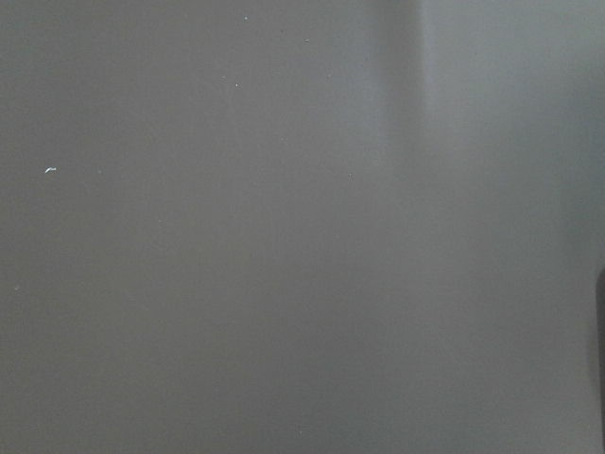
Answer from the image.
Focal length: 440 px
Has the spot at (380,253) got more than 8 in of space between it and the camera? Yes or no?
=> Yes
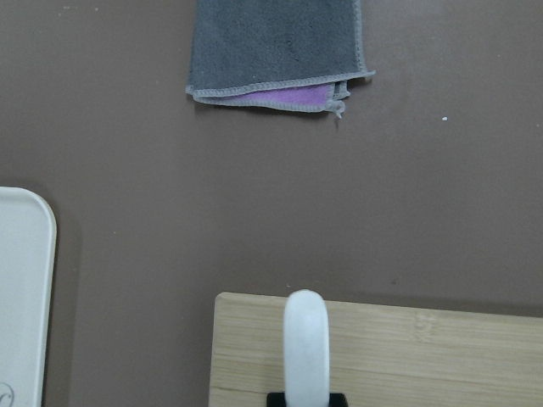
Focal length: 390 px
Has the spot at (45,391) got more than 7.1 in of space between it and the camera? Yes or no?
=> Yes
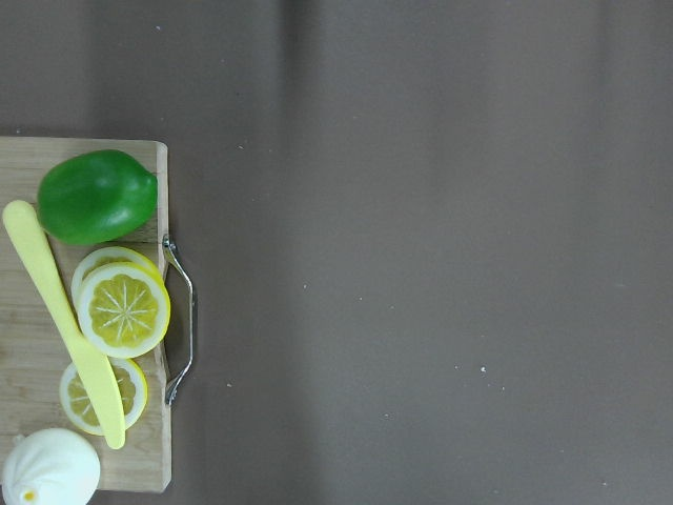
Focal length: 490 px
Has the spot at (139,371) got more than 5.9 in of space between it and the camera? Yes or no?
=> Yes
